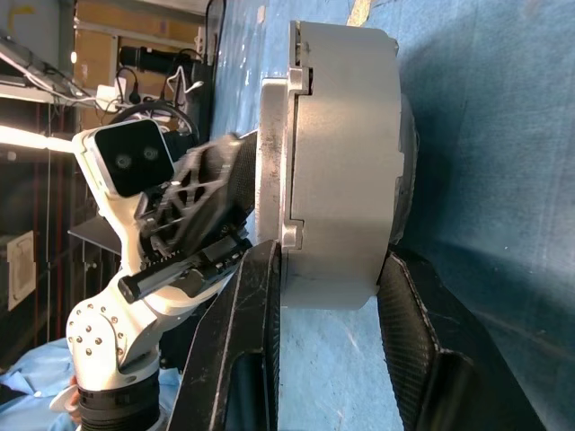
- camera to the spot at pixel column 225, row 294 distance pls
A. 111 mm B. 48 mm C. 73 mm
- C
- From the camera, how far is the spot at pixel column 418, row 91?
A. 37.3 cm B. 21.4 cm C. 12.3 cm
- C
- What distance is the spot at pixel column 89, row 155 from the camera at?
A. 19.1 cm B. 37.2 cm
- A
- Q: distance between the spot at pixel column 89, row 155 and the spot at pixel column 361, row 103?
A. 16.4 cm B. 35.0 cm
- A
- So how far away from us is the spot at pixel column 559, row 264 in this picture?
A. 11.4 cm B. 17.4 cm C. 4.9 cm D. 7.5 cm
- D
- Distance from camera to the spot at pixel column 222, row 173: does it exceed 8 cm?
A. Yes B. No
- A
